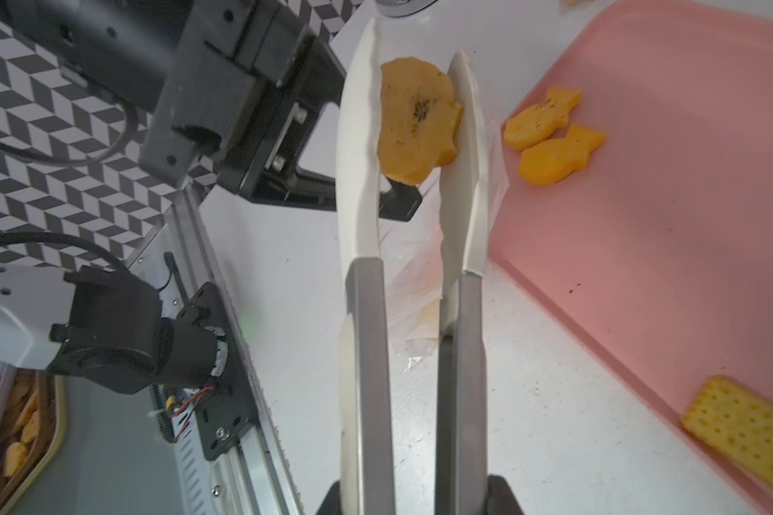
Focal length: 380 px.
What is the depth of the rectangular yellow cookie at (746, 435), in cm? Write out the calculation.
Physical size ≈ 3.2 cm
Opposite edges: (732, 459), (768, 402)
Size in pixels = √((768 - 732)² + (459 - 402)²) = 67 px
Distance from the camera = focal length × physical size / size in pixels = 380 × 3.2 / 67 = 18.1 cm
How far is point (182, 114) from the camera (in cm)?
13.1
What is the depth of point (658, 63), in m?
0.281
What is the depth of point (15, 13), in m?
0.133
